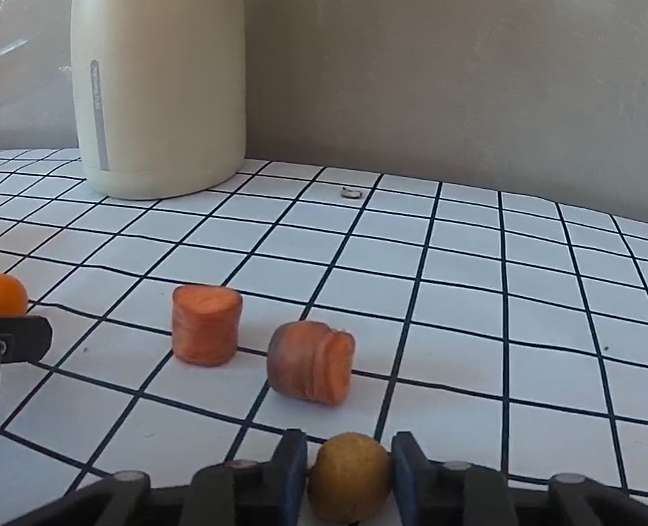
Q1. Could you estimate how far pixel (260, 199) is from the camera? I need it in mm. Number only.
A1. 367

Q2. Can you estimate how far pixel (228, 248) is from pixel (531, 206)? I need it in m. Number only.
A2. 0.23

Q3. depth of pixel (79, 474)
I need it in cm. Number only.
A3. 16

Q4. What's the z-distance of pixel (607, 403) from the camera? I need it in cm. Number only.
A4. 19

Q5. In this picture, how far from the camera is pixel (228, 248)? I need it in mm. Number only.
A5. 303

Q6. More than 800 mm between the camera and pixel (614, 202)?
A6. No.

